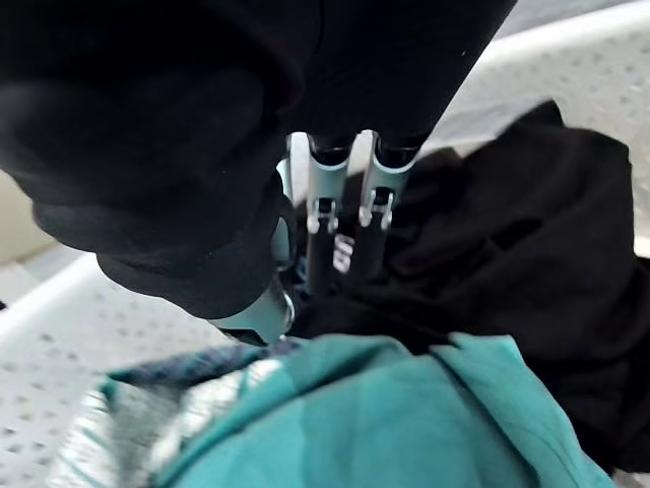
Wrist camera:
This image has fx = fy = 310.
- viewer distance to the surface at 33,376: 15.2 cm
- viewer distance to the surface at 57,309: 15.9 cm
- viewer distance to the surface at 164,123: 3.8 cm
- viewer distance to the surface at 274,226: 6.9 cm
